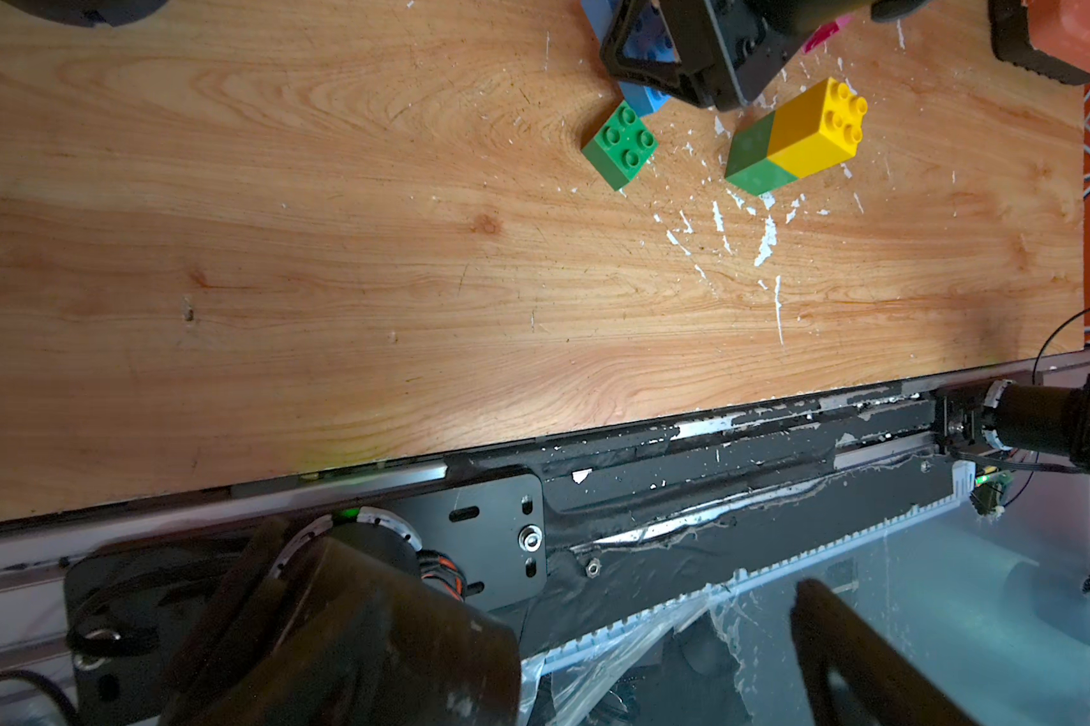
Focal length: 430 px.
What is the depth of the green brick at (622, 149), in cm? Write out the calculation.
True size: about 3.2 cm
Opposite edges: (600, 127), (641, 168)
Size in the image = sqrt((641 - 600)^2 + (168 - 127)^2) = 58 px
Depth = focal length * true size / size in the image = 430 * 3.2 / 58 = 23.7 cm
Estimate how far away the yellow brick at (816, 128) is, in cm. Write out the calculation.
True size: about 4.4 cm
Opposite edges: (798, 96), (837, 164)
Size in the image = sqrt((837 - 798)^2 + (164 - 96)^2) = 78 px
Depth = focal length * true size / size in the image = 430 * 4.4 / 78 = 24.3 cm
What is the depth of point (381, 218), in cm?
21.6
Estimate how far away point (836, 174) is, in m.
0.35
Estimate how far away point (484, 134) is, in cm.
23.5
